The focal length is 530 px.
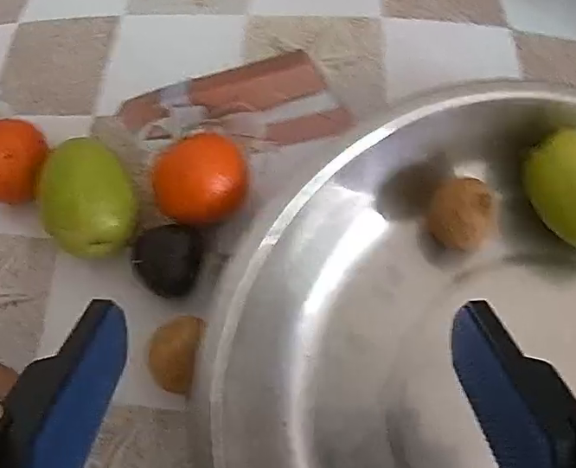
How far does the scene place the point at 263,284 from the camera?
168 mm

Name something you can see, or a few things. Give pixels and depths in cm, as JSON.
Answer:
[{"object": "kiwi", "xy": [463, 213], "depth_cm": 17.9}, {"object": "loose fruits", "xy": [86, 195], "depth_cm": 17.7}]

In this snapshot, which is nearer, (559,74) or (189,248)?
(189,248)

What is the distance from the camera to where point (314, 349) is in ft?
0.597

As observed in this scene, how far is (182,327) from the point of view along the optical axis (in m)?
0.172

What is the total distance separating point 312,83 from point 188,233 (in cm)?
9.0

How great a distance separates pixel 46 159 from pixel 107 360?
131 millimetres

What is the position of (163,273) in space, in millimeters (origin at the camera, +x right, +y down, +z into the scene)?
(-43, 14, 181)

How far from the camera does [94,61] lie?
0.781 feet

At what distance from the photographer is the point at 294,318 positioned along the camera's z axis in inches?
7.10

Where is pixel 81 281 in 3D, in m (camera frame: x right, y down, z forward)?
(-0.081, 0.020, 0.199)

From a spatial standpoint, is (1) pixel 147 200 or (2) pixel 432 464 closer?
(2) pixel 432 464

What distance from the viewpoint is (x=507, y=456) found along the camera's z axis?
82mm

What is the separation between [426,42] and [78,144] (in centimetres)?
16.2

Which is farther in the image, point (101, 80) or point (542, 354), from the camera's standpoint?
point (101, 80)

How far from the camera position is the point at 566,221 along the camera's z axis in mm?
175

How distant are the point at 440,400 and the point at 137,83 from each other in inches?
7.32

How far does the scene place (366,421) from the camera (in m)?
0.174
